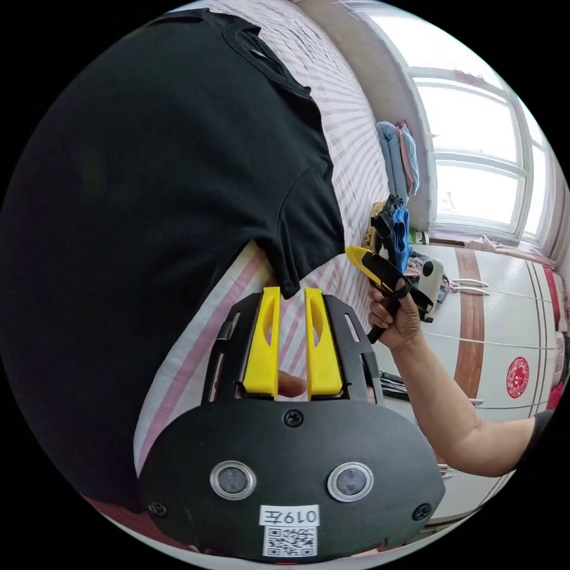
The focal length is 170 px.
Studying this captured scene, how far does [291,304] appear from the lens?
0.736 ft

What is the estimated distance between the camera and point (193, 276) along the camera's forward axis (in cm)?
11.7

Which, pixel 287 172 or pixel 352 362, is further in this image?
pixel 287 172

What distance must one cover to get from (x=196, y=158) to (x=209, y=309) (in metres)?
0.128

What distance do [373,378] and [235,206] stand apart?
154 mm

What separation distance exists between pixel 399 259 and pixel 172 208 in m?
0.471

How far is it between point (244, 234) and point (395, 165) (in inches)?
48.23

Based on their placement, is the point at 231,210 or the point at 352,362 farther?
the point at 231,210

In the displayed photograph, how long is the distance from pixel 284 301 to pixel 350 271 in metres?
0.238

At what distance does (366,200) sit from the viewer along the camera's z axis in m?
0.463

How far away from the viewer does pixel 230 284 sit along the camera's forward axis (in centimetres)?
14.8

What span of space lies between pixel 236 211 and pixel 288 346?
180 mm

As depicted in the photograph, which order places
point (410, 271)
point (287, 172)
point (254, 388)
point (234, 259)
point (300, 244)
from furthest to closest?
point (410, 271), point (300, 244), point (287, 172), point (234, 259), point (254, 388)

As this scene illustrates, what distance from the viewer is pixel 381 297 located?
0.866ft

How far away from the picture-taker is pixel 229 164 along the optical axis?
119mm

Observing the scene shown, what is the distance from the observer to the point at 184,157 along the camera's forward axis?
0.092 metres

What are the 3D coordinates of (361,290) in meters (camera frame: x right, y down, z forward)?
(0.220, 0.001, 0.468)

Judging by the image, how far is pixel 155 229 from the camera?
0.298 ft

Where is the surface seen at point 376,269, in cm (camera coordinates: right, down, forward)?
(14.3, -3.3, 24.5)

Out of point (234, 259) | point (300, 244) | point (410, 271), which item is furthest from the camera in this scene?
point (410, 271)

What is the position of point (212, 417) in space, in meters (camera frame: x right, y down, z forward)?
(-0.026, 0.044, 0.045)

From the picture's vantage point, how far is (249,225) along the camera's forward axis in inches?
5.66

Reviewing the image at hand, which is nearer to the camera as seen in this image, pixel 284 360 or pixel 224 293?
pixel 224 293
